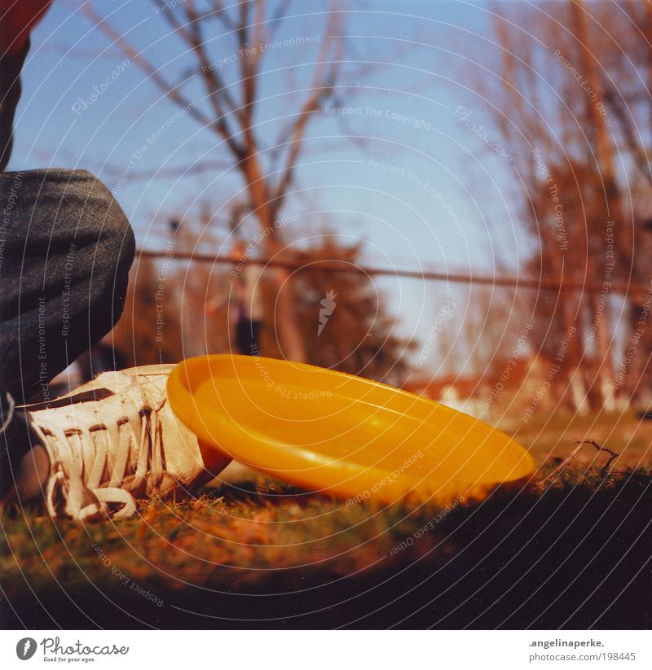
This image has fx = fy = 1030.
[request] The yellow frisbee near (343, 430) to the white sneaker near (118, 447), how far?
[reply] Estimated: 21.5 centimetres.
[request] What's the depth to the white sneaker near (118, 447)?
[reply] Somewhere near 71.3 centimetres.
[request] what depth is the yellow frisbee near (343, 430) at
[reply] I'd say 85.9 centimetres.
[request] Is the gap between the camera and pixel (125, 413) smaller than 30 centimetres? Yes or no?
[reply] No.
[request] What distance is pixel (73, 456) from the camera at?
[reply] Its depth is about 69.1 centimetres.
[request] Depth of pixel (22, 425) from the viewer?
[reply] Estimated at 68.4 centimetres.
